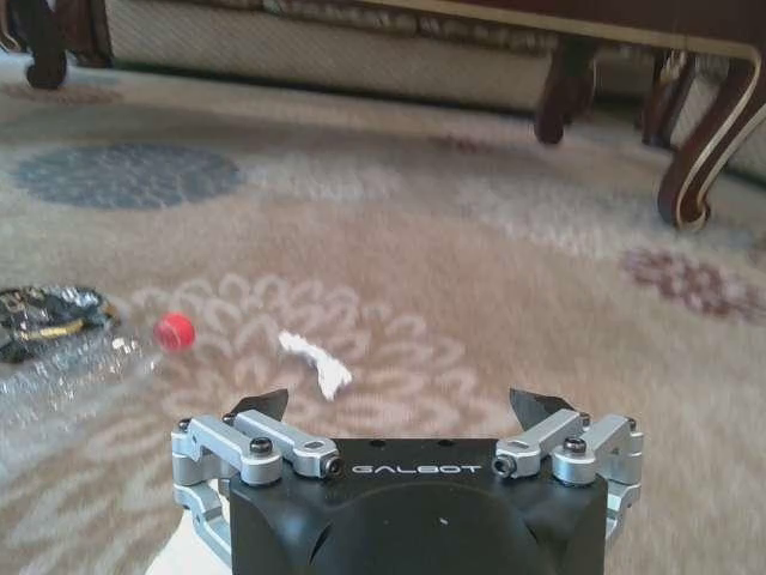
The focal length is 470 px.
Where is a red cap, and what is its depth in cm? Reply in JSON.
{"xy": [174, 330], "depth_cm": 39.2}
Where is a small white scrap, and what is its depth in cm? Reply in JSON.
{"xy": [333, 376], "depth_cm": 41.7}
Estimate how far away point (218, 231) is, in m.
0.658
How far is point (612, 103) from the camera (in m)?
2.524
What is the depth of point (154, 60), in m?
1.709
